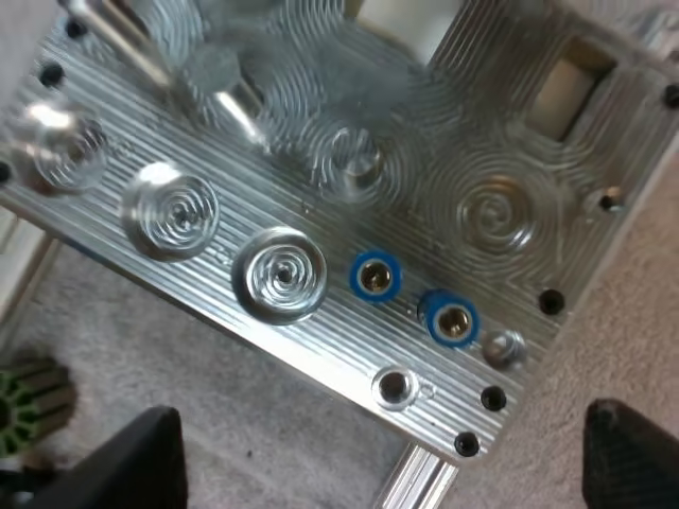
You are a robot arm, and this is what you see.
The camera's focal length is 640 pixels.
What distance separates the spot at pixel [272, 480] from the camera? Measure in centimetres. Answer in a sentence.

I'd estimate 32.2 cm.

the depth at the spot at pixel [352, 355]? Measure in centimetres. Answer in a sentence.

It's 26.5 cm away.

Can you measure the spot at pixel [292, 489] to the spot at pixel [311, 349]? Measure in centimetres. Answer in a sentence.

I'd say 9.5 cm.

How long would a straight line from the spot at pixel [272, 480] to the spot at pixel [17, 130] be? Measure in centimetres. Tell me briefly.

Estimated: 19.6 cm.

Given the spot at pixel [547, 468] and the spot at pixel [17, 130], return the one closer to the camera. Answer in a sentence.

The spot at pixel [17, 130] is nearer the lens.

